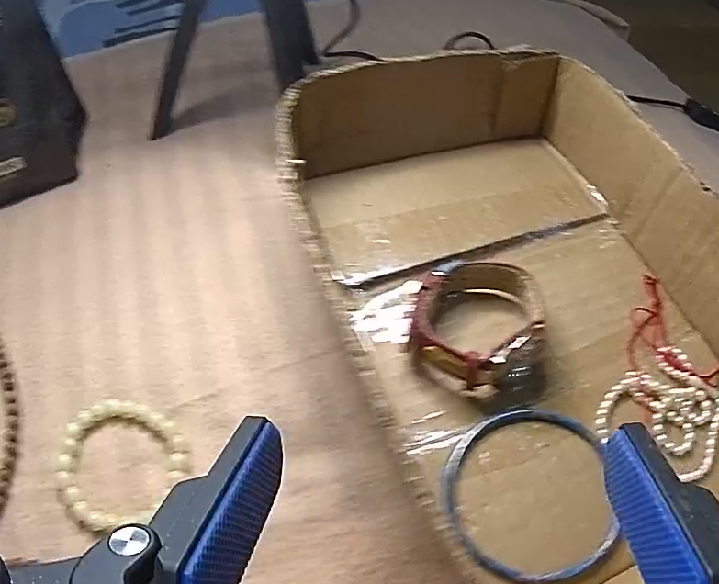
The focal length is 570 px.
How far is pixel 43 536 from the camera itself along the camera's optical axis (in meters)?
0.19

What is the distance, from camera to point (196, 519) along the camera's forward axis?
0.09 m

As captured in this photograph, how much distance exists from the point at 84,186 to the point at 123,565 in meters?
0.29

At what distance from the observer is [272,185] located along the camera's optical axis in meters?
0.31

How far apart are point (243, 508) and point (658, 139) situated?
0.25m

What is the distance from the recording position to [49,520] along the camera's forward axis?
19.7 cm

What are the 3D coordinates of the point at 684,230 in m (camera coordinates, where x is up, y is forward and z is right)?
(0.030, 0.243, 0.158)

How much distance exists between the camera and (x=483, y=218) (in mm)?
286

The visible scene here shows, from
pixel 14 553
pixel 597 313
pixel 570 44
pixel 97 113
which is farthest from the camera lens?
pixel 570 44

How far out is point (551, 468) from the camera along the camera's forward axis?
0.671 feet

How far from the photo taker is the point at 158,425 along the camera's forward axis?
0.22m

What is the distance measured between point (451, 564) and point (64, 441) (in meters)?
0.17

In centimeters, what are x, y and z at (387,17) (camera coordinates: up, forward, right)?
(23.1, 43.8, 1.9)

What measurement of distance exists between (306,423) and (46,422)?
0.12 m

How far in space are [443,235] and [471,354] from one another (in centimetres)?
8.4

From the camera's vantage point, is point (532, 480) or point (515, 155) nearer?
point (532, 480)

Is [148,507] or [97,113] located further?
[97,113]

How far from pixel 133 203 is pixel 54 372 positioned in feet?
0.36

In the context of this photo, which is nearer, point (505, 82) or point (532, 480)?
point (532, 480)

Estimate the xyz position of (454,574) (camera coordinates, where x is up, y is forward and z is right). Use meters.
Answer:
(-0.104, 0.188, 0.032)

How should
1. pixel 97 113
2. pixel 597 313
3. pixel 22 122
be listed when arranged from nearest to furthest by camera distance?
1. pixel 597 313
2. pixel 22 122
3. pixel 97 113

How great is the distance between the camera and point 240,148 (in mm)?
333

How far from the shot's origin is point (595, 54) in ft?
1.39
